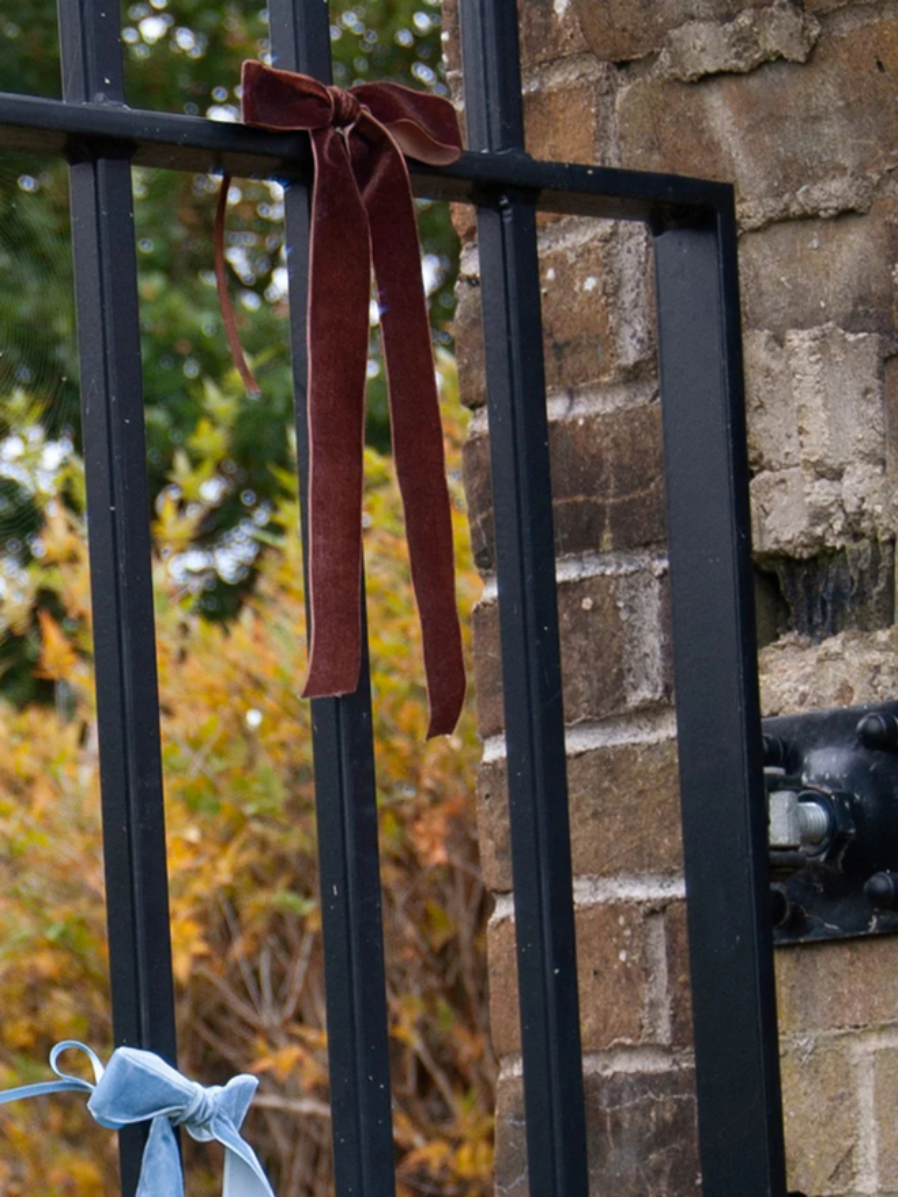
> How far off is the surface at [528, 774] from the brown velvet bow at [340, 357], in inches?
Approximately 8 inches
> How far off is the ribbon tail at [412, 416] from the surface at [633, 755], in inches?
Approximately 11 inches
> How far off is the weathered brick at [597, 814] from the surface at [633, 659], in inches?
Approximately 3 inches
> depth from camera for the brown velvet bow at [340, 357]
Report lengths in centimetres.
Approximately 113 centimetres
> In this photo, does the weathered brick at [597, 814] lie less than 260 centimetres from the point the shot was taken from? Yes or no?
Yes
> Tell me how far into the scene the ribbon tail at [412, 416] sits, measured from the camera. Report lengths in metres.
Approximately 1.15 metres
